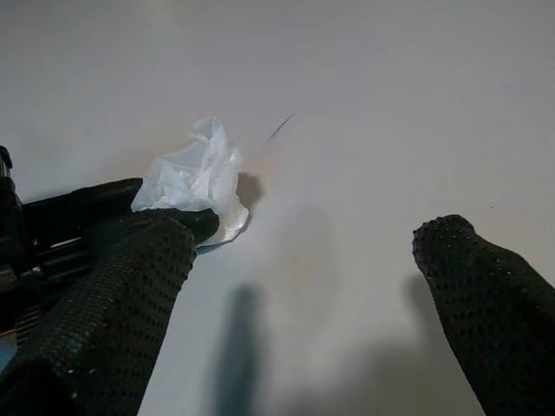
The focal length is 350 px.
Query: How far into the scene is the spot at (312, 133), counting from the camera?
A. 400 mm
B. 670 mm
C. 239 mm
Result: C.
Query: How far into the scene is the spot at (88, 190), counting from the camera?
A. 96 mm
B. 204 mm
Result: B.
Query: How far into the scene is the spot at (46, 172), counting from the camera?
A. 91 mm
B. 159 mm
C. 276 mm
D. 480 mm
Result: C.
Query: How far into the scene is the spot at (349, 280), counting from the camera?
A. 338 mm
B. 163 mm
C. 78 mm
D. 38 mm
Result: B.
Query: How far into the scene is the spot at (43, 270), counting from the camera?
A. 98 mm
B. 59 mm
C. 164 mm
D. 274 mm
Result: C.
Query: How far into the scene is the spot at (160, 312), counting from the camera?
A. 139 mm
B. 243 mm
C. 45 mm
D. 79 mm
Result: D.
